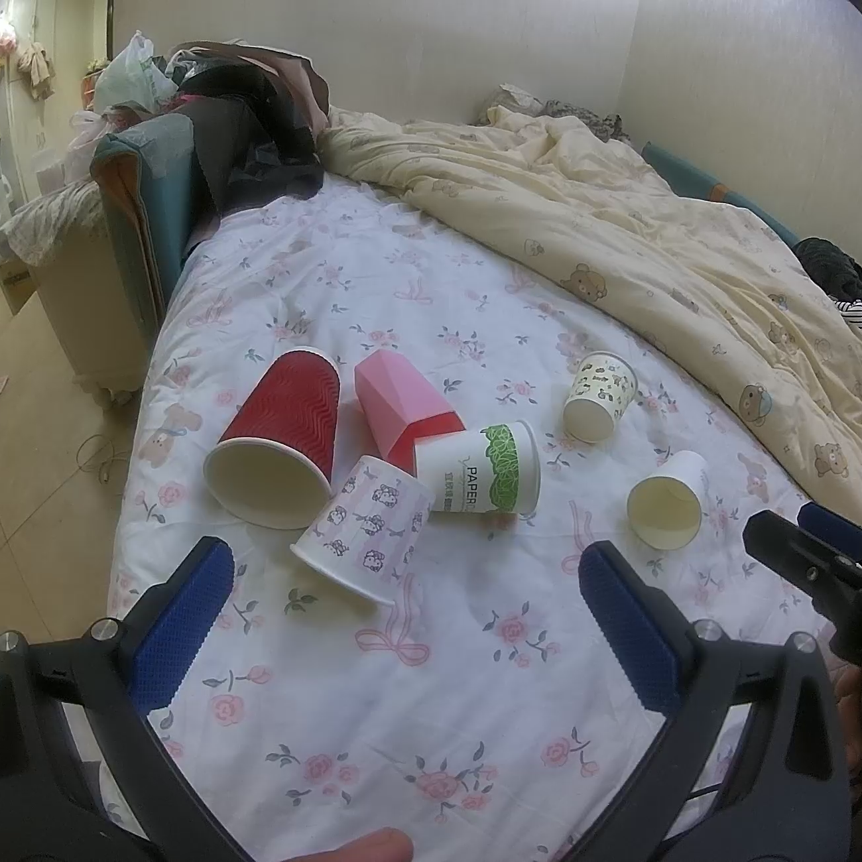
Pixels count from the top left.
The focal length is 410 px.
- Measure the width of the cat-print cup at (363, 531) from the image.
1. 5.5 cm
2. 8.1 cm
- 1.
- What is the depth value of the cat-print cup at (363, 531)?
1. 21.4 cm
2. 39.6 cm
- 1.
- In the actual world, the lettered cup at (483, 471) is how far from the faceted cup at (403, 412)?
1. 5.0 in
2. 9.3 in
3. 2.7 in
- 3.
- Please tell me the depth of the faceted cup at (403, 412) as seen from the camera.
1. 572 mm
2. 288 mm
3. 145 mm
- 2.
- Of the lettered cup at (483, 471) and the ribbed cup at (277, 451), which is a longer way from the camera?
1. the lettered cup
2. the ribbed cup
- 1.
